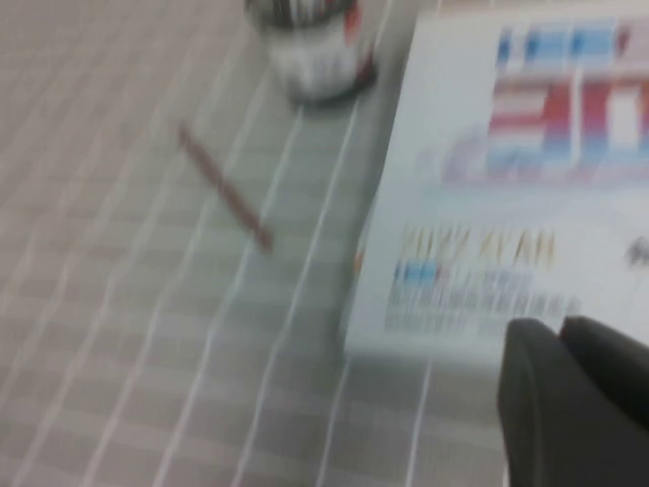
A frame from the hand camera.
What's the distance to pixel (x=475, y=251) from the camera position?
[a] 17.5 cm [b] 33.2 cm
b
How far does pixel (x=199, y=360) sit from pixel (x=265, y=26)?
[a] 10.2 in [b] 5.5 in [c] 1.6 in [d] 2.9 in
a
